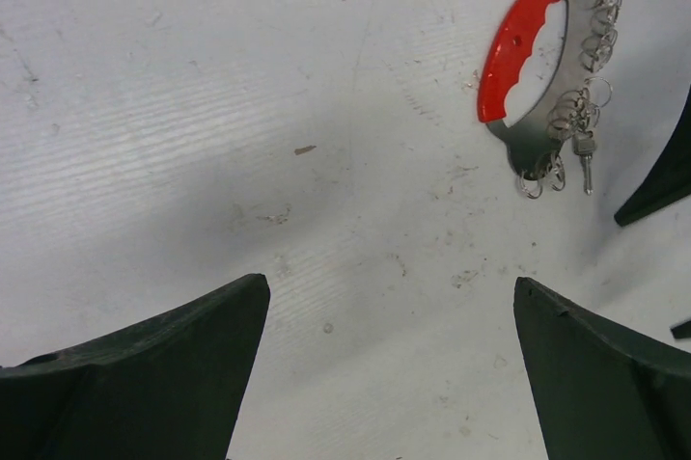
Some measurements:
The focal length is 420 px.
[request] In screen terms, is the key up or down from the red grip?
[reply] down
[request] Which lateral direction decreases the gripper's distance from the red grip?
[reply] right
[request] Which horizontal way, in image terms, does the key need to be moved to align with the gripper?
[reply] left
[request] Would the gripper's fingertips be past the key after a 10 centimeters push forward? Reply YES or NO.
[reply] NO
